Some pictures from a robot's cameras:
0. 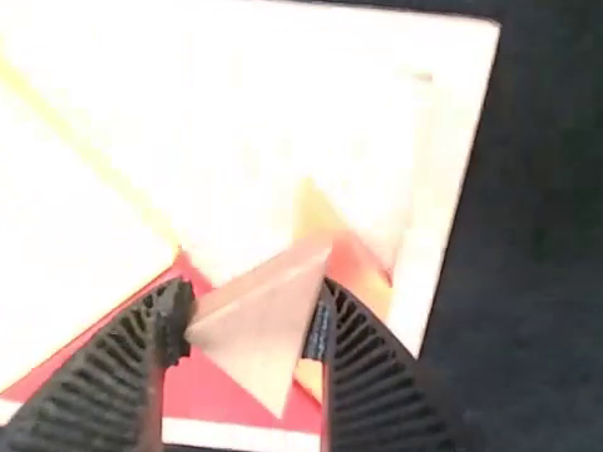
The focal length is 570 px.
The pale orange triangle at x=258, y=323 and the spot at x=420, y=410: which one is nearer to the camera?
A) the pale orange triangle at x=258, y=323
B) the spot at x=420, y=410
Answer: B
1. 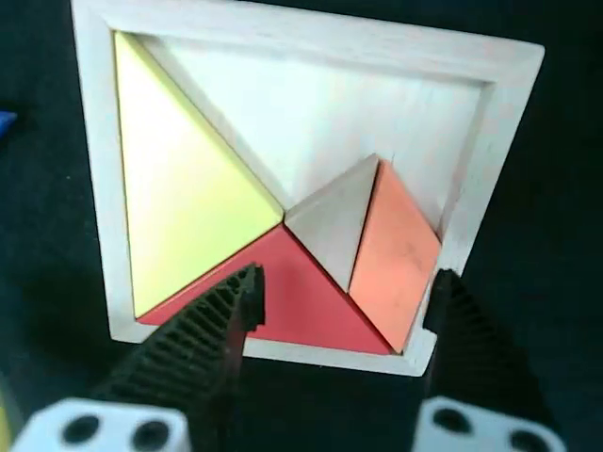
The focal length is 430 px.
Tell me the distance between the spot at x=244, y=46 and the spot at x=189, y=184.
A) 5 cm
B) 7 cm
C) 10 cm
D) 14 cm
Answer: A
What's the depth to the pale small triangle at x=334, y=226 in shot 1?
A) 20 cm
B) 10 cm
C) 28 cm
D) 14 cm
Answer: D
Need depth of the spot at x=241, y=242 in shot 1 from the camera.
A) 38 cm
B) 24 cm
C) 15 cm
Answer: C
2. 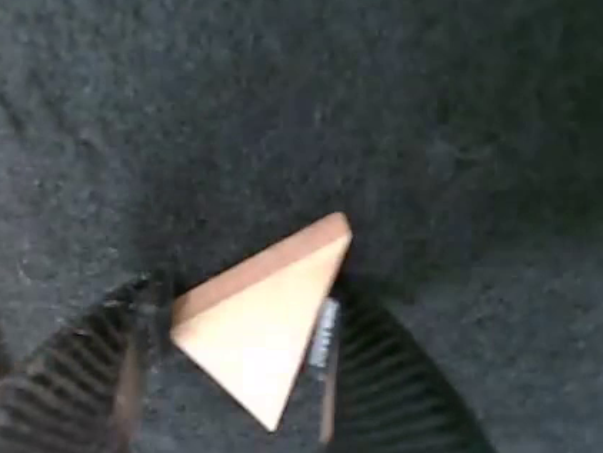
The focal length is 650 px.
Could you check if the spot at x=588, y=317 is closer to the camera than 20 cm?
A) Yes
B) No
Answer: A
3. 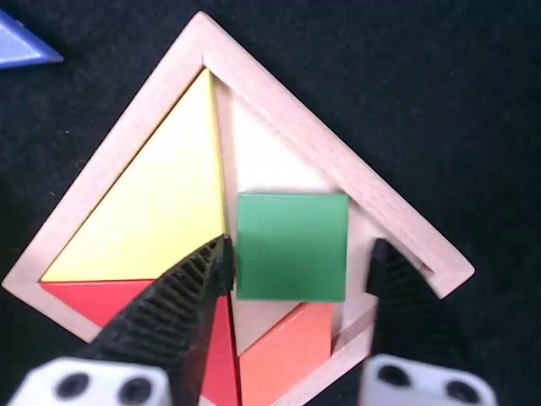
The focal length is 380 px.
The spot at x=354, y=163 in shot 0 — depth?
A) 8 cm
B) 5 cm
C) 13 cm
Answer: C
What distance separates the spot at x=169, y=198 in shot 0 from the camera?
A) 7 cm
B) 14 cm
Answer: B
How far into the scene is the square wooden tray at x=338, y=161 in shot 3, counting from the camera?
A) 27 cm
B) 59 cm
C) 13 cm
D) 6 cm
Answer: C
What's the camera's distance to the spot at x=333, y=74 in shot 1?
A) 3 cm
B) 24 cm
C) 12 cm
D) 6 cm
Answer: C
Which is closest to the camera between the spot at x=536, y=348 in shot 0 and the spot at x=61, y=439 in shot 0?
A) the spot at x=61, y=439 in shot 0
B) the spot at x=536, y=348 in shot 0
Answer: A
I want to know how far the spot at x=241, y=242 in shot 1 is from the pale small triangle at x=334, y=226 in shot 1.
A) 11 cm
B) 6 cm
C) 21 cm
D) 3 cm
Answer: D
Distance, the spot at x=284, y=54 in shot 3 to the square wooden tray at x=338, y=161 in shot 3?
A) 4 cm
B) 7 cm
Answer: A
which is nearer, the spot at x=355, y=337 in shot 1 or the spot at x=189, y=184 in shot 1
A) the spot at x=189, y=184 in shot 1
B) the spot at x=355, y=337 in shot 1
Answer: A
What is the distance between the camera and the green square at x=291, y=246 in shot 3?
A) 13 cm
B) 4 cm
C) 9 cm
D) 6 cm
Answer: A
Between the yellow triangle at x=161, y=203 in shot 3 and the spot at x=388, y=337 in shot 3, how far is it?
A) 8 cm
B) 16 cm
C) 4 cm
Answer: A
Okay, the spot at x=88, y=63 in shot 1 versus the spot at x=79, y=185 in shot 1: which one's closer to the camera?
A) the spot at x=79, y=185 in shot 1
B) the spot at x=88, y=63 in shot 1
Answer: B
